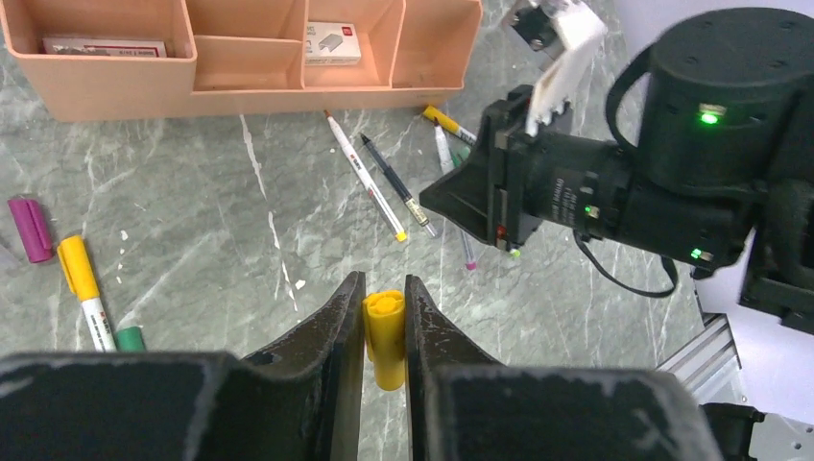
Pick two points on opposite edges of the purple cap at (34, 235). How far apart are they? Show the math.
Real size ~ 4.0 cm
Edge pixels: (21, 199), (44, 260)
Apparent size = sqrt((44 - 21)**2 + (260 - 199)**2) = 65 px
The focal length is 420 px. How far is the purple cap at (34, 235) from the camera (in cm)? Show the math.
Depth = focal length * real size / apparent size = 420 * 4.0 / 65 = 25.8 cm
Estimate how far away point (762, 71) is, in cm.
15.0
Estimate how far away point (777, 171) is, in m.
0.173
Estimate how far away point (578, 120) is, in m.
0.555
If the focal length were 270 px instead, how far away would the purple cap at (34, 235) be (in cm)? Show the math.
Depth = focal length * real size / apparent size = 270 * 4.0 / 65 = 16.6 cm
